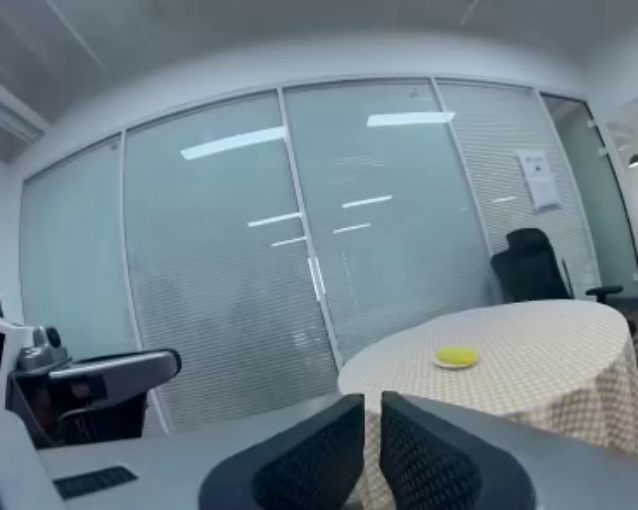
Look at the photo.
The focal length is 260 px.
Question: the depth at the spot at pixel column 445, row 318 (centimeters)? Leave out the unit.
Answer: 119.0

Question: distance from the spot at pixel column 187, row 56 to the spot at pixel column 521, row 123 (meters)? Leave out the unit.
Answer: 2.559

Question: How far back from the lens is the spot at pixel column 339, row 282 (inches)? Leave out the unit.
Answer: 54.9

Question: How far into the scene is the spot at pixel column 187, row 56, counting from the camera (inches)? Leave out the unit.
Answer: 63.6

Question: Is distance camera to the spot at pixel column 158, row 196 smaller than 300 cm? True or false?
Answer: true

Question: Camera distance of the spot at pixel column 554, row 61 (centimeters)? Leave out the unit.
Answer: 165.6

